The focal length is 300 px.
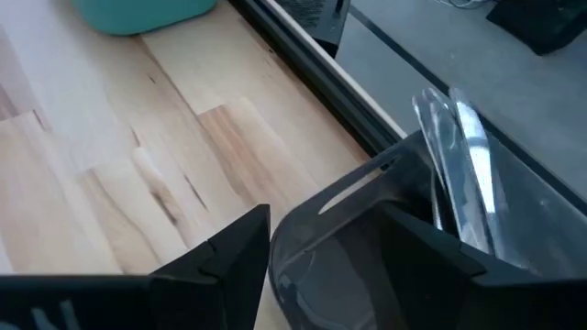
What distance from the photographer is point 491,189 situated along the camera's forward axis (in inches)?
5.84

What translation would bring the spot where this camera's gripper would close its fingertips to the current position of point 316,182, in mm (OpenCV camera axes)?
(3, -6, 108)

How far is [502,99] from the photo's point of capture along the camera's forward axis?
167.8cm

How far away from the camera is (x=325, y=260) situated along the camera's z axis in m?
0.184

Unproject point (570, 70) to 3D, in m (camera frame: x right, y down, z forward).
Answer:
(1.788, -0.626, 1.946)

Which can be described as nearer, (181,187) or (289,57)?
(181,187)

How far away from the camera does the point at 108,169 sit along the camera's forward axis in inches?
7.67

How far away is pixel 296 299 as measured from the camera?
0.566 feet

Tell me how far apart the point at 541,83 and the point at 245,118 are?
2.254 m

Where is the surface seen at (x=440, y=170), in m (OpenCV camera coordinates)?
(0.070, 0.003, 0.147)

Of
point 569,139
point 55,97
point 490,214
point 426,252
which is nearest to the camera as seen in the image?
point 426,252

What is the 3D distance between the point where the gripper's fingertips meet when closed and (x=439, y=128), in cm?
8.1

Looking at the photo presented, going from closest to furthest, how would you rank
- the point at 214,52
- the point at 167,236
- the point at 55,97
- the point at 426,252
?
the point at 426,252 → the point at 167,236 → the point at 55,97 → the point at 214,52

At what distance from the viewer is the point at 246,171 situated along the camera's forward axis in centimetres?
21.1

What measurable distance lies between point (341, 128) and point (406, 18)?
201.3 cm

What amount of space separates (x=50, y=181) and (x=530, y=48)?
2.615 m

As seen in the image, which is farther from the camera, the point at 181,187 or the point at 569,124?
the point at 569,124

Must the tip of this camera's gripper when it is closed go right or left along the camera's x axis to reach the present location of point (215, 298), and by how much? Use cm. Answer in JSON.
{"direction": "left", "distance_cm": 2.6}

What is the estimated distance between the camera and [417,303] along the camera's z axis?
0.078 metres

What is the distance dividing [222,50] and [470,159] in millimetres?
219

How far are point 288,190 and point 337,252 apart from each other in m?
0.054

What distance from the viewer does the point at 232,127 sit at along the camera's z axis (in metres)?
0.228

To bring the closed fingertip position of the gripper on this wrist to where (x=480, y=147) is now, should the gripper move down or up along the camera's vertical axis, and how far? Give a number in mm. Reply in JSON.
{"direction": "up", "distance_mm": 28}

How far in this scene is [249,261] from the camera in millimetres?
76

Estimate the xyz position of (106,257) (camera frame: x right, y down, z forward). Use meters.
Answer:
(-0.110, 0.053, 0.169)

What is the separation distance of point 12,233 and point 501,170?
271 mm

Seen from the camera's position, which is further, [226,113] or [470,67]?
[470,67]
